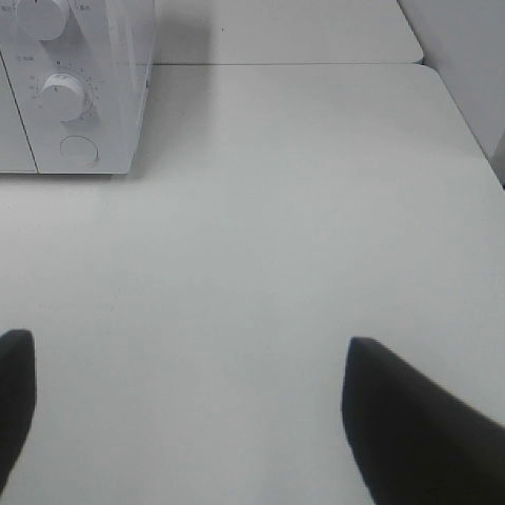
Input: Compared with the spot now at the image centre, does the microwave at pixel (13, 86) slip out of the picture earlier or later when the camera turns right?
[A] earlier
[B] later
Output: [A]
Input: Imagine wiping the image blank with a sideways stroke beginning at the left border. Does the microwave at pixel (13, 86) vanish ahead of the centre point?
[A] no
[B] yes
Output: [B]
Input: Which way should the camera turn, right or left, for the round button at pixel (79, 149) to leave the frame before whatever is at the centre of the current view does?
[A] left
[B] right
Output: [B]
